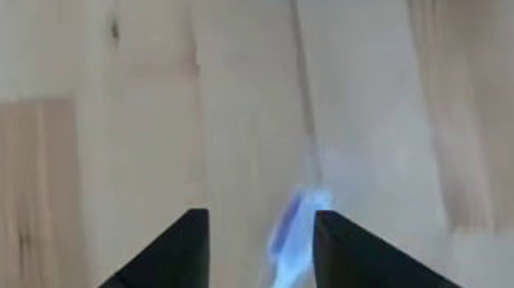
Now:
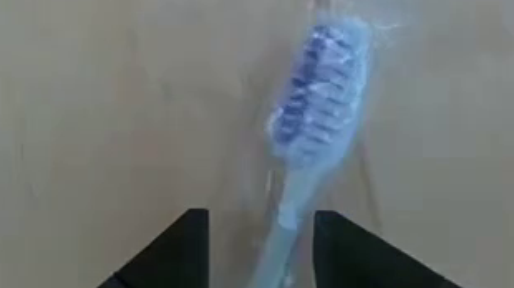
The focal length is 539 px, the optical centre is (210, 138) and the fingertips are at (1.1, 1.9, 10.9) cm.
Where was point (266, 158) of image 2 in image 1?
[264, 262]
